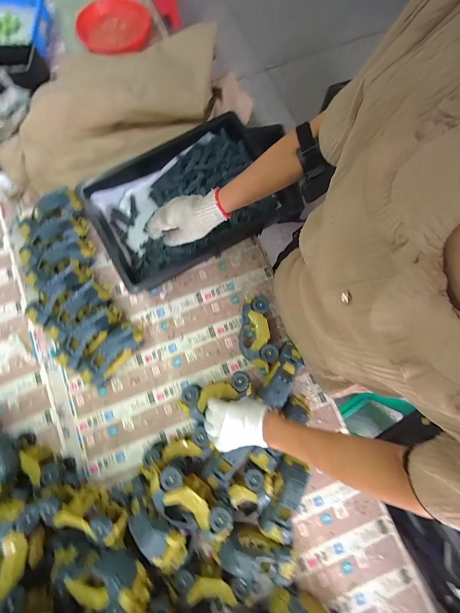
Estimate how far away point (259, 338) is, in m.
0.56
